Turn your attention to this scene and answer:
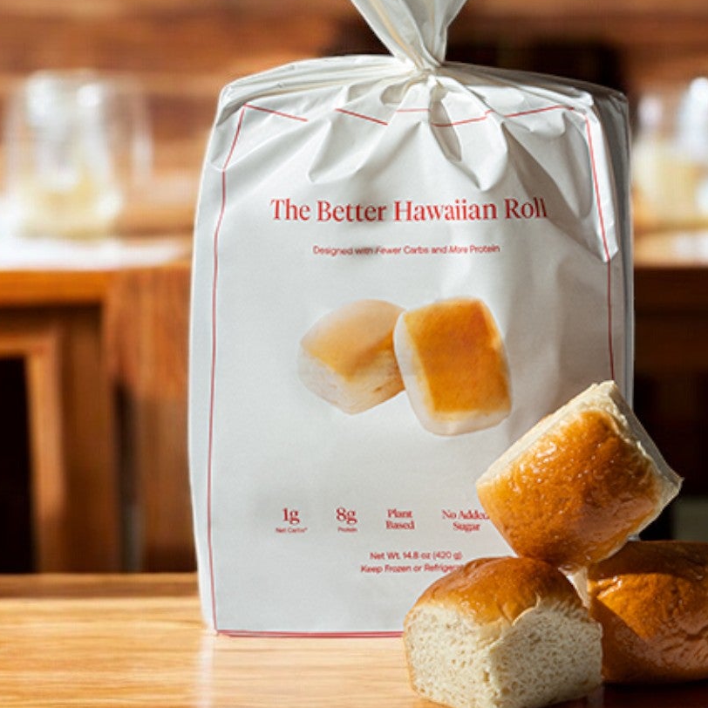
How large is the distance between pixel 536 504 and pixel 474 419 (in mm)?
66

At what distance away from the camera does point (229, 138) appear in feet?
2.41

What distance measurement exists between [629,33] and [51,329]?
1508 mm

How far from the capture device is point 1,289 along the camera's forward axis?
128 cm

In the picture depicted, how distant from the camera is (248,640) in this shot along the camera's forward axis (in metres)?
0.76

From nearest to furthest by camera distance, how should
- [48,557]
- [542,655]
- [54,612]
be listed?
[542,655], [54,612], [48,557]

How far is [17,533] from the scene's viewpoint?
8.01 ft

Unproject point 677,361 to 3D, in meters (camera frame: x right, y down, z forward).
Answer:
(0.27, 0.01, 1.28)

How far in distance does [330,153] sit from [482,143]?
7 centimetres

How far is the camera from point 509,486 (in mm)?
684

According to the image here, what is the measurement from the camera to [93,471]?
4.30ft

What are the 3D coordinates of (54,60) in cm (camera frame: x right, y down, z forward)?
(-50, -49, 257)

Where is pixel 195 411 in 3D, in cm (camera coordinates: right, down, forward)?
(-8, 3, 75)

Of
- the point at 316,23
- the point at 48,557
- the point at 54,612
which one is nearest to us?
the point at 54,612

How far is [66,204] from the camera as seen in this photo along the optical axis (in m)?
1.46

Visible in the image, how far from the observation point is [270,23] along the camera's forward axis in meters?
2.55

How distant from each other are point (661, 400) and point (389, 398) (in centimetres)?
177

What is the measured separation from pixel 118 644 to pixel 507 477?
218 millimetres

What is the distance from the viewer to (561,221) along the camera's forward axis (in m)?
0.72

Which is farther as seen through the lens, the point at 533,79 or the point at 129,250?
the point at 129,250

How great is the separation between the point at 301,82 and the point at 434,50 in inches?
2.6

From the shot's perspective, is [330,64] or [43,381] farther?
[43,381]

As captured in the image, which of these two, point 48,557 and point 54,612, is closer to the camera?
point 54,612
